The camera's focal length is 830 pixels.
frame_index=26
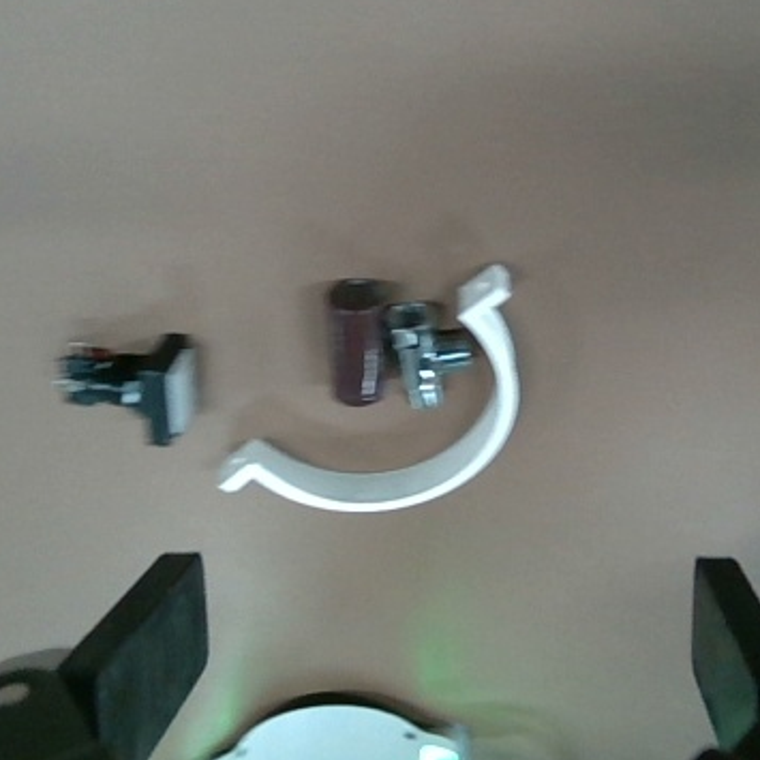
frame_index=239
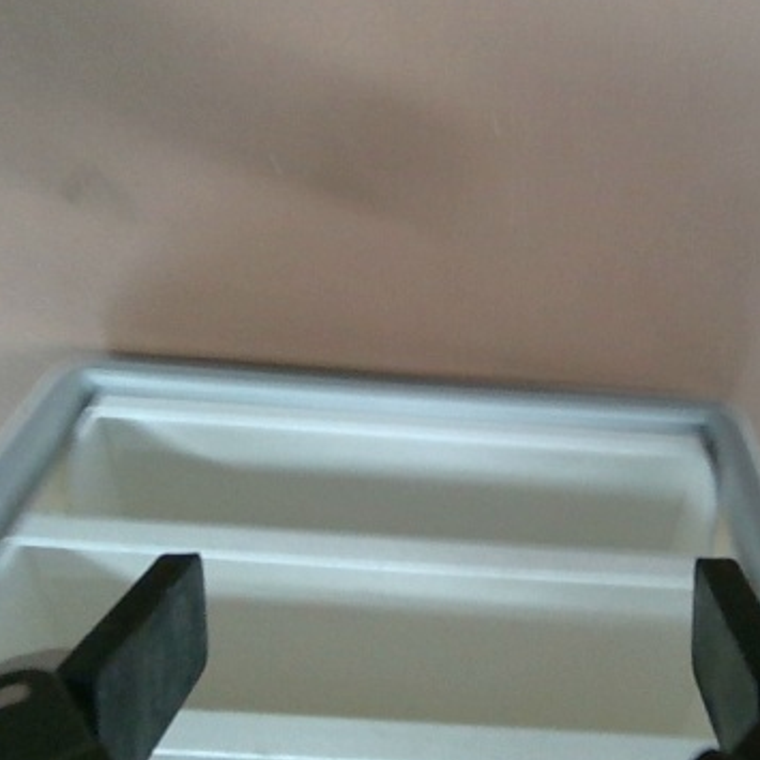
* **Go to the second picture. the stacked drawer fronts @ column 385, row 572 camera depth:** 28.0 centimeters.
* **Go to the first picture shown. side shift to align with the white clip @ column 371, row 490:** Left: 6.6 centimeters.
